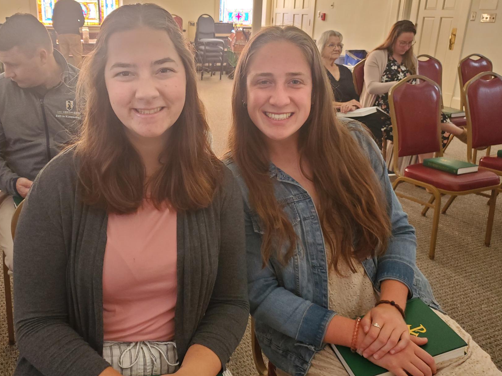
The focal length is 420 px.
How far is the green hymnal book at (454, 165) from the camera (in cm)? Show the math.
Edges: (423, 160), (477, 171)
True size ~ 33.7 cm
Size in pixels = sqrt((477 - 423)**2 + (171 - 160)**2) = 55 px
Depth = focal length * true size / size in pixels = 420 * 33.7 / 55 = 257.3 cm
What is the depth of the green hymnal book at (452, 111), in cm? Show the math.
Edges: (442, 110), (465, 115)
True size ~ 21.4 cm
Size in pixels = sqrt((465 - 442)**2 + (115 - 110)**2) = 24 px
Depth = focal length * true size / size in pixels = 420 * 21.4 / 24 = 374.5 cm
